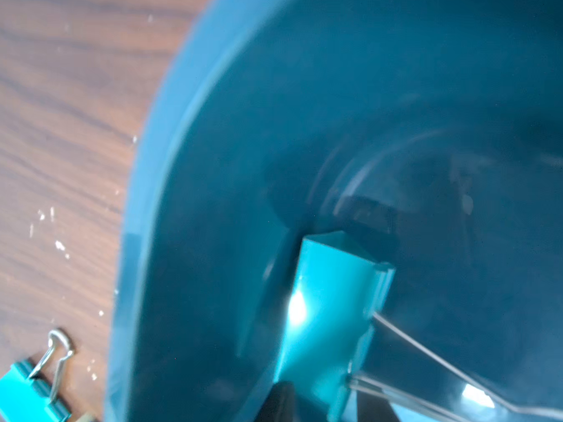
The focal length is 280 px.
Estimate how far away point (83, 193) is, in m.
0.136
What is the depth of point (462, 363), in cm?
9.4
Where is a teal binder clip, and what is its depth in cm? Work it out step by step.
Position in the image: (21, 395)
Opposite edges: (19, 361), (68, 417)
Span in the image = sqrt((68 - 19)**2 + (417 - 361)**2) = 74 px
Actual span ~ 4.9 cm
Depth = focal length * actual span / span in the image = 280 * 4.9 / 74 = 18.5 cm
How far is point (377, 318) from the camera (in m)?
0.099
